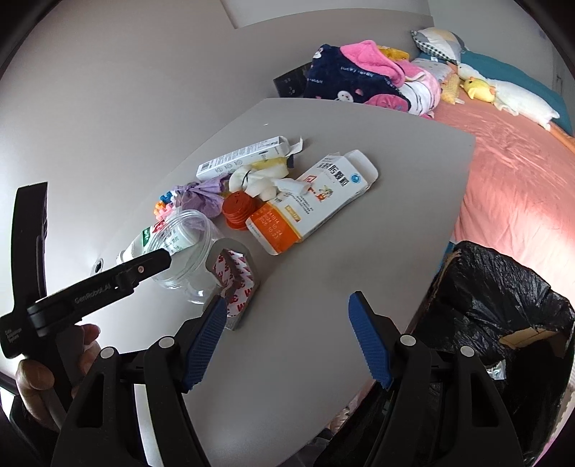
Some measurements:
**Let me check the distance from the orange-and-white carton located at (316, 204) to the desk located at (323, 280).
A) 6.8 cm
B) 3.4 cm**
A

**What's the depth of pixel (170, 120) in this frame?
A) 76.4 cm
B) 35.7 cm**
B

**Measure the straight-line distance from the small red-printed packet located at (237, 283) to pixel (240, 74).
A) 48.7 cm
B) 96.3 cm**
A

**How far apart, point to point, are pixel (359, 325) and pixel (235, 89)?
A) 53.6 cm
B) 90.5 cm**
A

**Is the desk located at (323, 280) more than 24 cm from where the picture was taken?
A) No
B) Yes**
A

**Report the depth value at the orange-and-white carton located at (316, 204).
A) 37.5 cm
B) 71.0 cm
C) 19.8 cm**
C

**i need the depth for the small red-printed packet located at (237, 283)
A) 9.5 cm
B) 41.0 cm
C) 19.8 cm
D) 85.0 cm**
C

